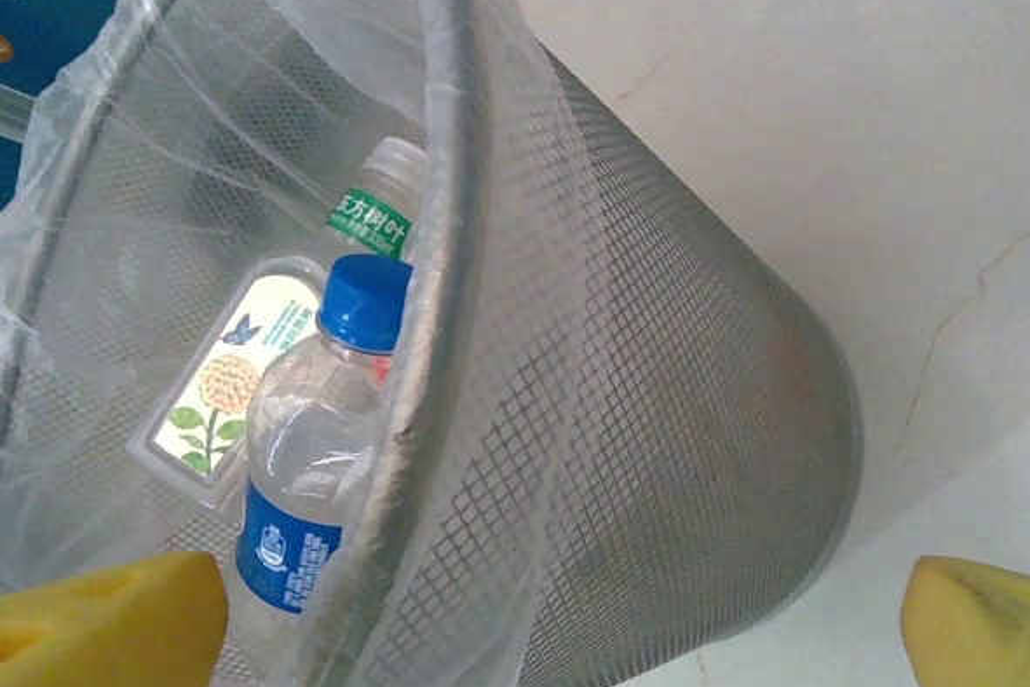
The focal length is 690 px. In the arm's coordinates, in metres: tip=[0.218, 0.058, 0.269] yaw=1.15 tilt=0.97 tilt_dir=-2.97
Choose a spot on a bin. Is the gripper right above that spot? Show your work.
Bin: at (697, 412)
Where the gripper would land: (945, 559)
Offset right in the picture ~ -0.021 m
Offset up in the picture ~ 0.039 m
Picture right, in the arm's axes = (cos(yaw), sin(yaw)) = (cos(1.15), sin(1.15)) = (0.408, 0.913)
Picture up, in the arm's axes = (-sin(yaw), cos(yaw)) = (-0.913, 0.408)
Move = offset right * picture right + offset up * picture up = -0.021 * (0.408, 0.913) + 0.039 * (-0.913, 0.408) = (-0.044, -0.003) m
Goal = tip + move = (0.218, 0.058) + (-0.044, -0.003) = (0.174, 0.055) m
Length of the move = sqrt((-0.044)**2 + (-0.003)**2) = 0.044 m
Lined up (within 0.02 m)? 0.044 >= 0.02, so no
